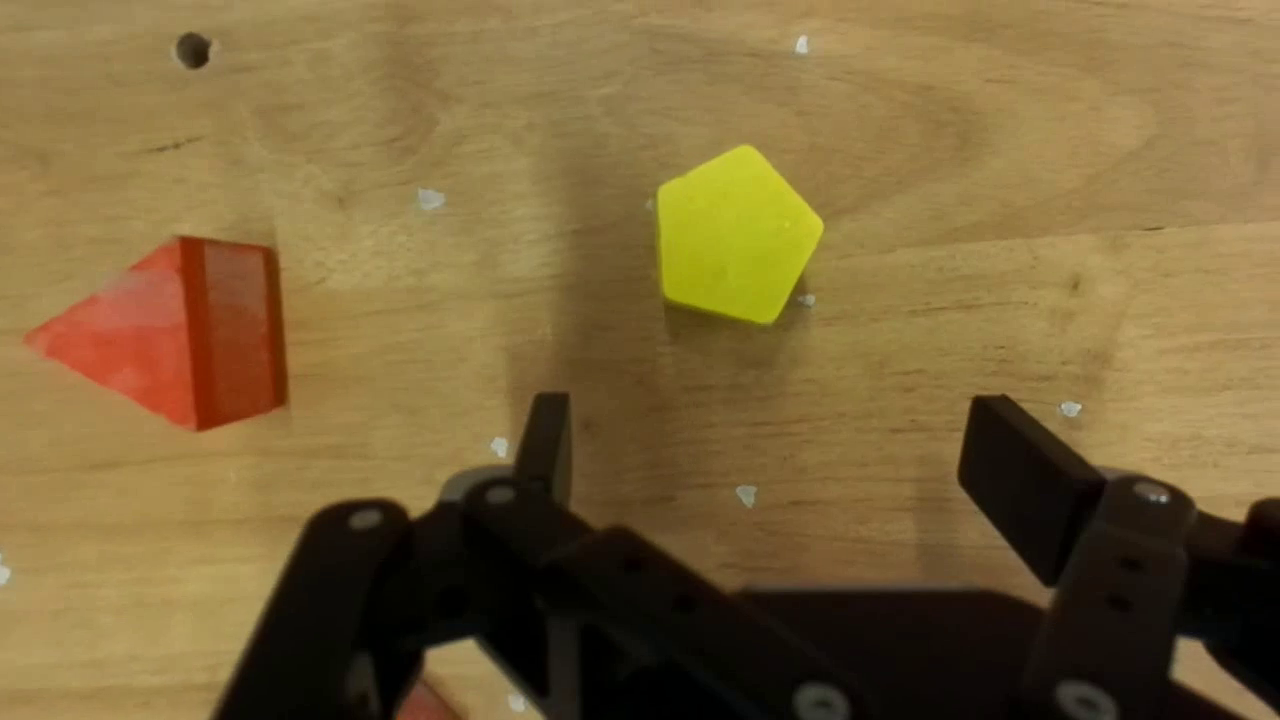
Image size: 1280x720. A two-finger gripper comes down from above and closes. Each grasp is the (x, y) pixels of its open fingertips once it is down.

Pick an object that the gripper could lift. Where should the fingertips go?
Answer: [[27, 358], [334, 304]]

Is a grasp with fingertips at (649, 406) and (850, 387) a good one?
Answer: No

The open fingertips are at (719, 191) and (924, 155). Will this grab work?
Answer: No

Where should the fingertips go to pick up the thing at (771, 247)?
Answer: [[651, 151], [812, 329]]

